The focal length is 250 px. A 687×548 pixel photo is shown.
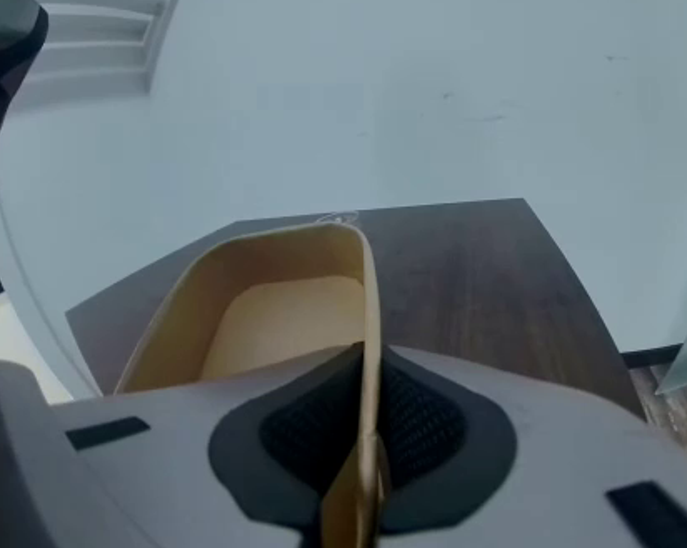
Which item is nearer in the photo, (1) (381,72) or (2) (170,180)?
(1) (381,72)

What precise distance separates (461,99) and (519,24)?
0.951ft

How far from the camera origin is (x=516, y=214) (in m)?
0.567

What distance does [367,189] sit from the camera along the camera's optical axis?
2.768 ft

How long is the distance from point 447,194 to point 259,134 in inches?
30.65

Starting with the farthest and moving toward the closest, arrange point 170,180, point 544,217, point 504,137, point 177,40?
1. point 170,180
2. point 177,40
3. point 544,217
4. point 504,137

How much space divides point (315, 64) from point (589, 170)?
3.156 feet

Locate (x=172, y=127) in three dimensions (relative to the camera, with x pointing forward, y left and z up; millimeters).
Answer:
(1127, 984, 767)

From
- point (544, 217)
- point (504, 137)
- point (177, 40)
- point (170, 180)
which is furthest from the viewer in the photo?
point (170, 180)

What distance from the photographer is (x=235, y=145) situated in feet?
3.256

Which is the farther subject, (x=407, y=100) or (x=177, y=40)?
(x=177, y=40)

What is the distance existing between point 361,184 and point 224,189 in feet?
2.400

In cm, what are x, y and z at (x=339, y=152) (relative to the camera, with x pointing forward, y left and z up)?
(81.5, 2.0, 42.2)

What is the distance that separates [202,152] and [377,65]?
0.967 meters

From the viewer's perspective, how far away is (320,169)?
2.881ft

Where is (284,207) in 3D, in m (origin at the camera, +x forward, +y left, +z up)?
(1.041, 0.256, 0.277)

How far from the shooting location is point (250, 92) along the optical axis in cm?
83.1

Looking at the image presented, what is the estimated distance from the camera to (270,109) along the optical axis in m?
0.834

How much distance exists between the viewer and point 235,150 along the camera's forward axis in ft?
3.301

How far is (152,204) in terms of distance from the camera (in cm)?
133.4

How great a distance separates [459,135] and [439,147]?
0.071 metres

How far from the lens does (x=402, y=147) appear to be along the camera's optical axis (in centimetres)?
72.0
